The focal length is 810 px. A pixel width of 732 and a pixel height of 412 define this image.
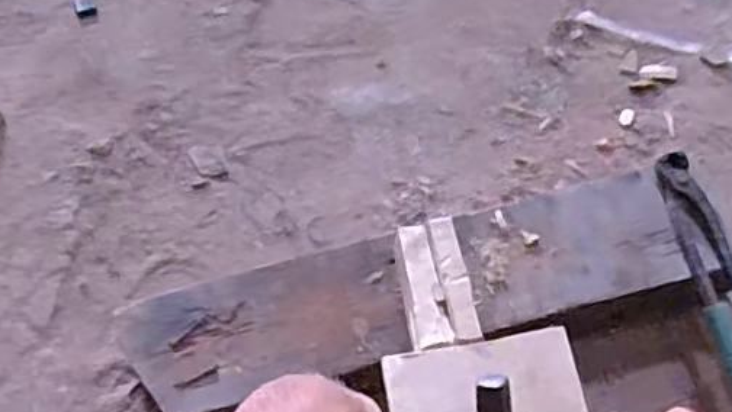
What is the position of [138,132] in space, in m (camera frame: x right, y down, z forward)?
(-0.247, -0.079, 0.890)

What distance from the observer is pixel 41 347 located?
76.3cm

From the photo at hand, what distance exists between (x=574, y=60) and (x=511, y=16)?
0.297ft

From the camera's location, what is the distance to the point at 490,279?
0.692 metres

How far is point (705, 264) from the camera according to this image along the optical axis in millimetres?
683

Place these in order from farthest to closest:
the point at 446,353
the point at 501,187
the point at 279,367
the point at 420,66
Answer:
the point at 420,66
the point at 501,187
the point at 279,367
the point at 446,353

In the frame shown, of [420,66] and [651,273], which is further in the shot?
[420,66]

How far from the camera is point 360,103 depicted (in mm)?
893

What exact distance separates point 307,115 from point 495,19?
24.8 centimetres

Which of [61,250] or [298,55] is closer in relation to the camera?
[61,250]

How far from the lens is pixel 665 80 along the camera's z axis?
34.57 inches

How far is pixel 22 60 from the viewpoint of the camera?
0.934 metres

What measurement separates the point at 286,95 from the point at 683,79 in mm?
428

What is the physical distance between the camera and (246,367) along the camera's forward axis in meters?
0.660

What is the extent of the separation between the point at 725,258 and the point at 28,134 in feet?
2.301

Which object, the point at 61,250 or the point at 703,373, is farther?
the point at 61,250

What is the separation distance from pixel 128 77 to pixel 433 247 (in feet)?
1.532

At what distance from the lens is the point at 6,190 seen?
846 mm

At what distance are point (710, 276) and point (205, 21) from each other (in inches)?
24.02

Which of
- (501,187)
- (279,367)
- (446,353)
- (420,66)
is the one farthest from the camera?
(420,66)

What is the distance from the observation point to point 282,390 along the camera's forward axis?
0.357 meters

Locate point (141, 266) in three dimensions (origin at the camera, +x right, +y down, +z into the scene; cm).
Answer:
(-22.1, 6.0, 80.4)

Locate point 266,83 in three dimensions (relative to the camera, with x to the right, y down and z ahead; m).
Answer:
(-0.110, -0.136, 0.911)
